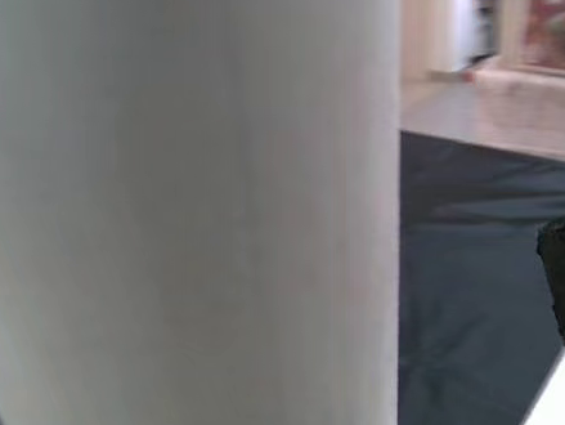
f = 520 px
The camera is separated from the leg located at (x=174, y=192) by 0.05 metres.
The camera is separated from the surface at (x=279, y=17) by 0.04 metres.
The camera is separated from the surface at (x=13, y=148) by 0.04 metres.
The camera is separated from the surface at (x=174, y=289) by 0.05 metres.
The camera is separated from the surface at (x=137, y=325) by 0.05 metres.
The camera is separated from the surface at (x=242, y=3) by 0.04 metres.
